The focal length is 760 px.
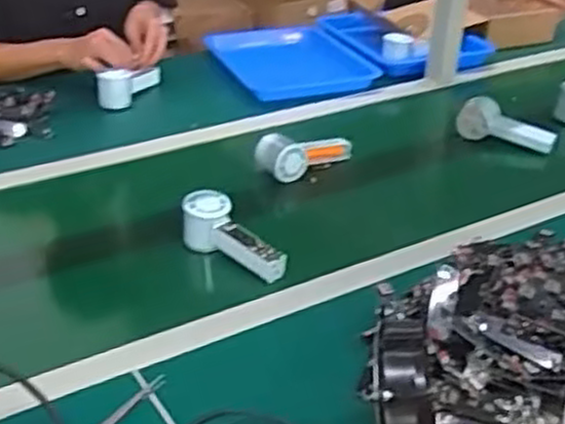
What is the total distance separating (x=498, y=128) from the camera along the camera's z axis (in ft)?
4.095

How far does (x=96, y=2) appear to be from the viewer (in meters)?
1.465

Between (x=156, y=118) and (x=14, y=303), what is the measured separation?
517 mm

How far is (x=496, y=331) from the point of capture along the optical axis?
29.78 inches

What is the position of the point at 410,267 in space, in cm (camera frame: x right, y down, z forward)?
(15.3, 6.7, 92.1)

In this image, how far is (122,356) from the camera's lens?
0.761 metres

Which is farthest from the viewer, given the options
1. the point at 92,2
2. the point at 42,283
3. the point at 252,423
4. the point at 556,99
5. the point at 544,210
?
the point at 92,2

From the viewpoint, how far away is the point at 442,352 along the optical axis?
0.728 metres

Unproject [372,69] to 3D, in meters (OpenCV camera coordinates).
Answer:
(0.170, -0.271, 1.469)

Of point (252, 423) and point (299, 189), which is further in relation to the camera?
point (299, 189)

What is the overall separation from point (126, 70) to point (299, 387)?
76.0cm

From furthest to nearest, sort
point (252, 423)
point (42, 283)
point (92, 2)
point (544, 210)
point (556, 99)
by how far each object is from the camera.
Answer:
point (92, 2), point (556, 99), point (544, 210), point (42, 283), point (252, 423)

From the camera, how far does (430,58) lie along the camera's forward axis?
4.927 ft

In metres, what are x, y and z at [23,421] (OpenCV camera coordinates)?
(-0.234, 0.189, 0.677)

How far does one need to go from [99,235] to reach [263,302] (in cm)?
26.7

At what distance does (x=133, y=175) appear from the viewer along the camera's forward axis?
1.189 m

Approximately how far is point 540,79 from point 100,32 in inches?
35.16

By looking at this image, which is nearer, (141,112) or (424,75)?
(141,112)

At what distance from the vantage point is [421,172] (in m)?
1.176

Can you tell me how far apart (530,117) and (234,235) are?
664mm

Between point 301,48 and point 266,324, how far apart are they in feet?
2.937

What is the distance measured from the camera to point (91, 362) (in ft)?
2.472

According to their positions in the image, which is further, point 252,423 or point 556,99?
point 556,99
